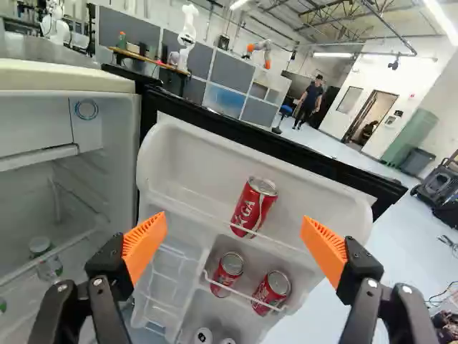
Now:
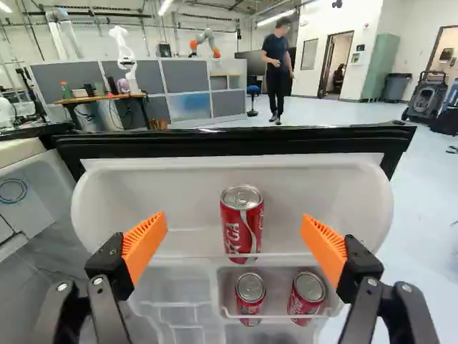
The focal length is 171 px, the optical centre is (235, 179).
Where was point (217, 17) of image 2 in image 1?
[280, 32]
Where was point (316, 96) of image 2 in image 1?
[340, 139]
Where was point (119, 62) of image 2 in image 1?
[180, 37]
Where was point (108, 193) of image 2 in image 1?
[165, 143]
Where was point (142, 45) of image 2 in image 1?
[203, 28]
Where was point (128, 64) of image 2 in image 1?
[187, 41]
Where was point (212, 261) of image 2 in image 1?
[217, 226]
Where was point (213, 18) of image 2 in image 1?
[276, 32]
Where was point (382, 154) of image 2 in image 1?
[375, 199]
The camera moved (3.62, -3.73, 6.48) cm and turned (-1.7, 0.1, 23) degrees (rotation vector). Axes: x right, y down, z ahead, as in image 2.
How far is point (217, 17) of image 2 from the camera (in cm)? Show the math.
Match in image 1: (280, 32)
Lens distortion: small
Corrected for the turn = (280, 32) rotated by (1.7, -0.1, -23) degrees = (217, 17)
Parallax in x = 217 − 217 = 0 px, too small to triangulate
Estimated depth ≈ 675.6 cm
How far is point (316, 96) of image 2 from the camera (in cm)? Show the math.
Match in image 1: (340, 139)
Lens distortion: small
Corrected for the turn = (340, 139) rotated by (1.7, -0.1, -23) degrees = (316, 95)
Parallax in y = 95 − 96 = -1 px, too small to triangulate
Estimated depth ≈ 676.9 cm
